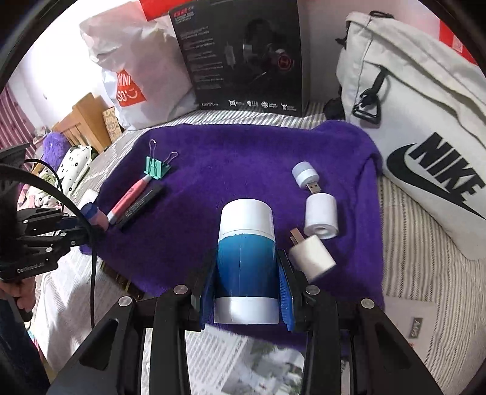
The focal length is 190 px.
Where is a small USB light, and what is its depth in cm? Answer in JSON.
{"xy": [305, 176], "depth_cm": 17.4}
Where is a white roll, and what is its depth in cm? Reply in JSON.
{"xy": [321, 215], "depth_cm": 14.2}
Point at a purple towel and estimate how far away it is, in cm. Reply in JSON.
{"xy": [243, 158], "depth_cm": 23.0}
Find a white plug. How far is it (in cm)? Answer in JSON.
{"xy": [310, 255], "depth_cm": 12.6}
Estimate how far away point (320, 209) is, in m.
0.145
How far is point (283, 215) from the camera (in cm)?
17.7
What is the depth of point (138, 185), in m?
0.224
